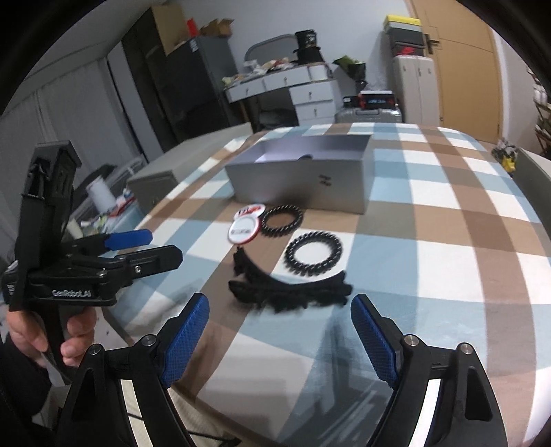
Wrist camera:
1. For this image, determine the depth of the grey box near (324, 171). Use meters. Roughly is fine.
I'd say 0.21 m.
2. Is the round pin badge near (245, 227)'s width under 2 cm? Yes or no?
No
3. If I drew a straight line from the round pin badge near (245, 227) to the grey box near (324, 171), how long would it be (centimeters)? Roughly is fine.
Approximately 11 cm.
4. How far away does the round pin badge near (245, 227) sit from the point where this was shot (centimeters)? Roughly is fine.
24 cm, roughly.
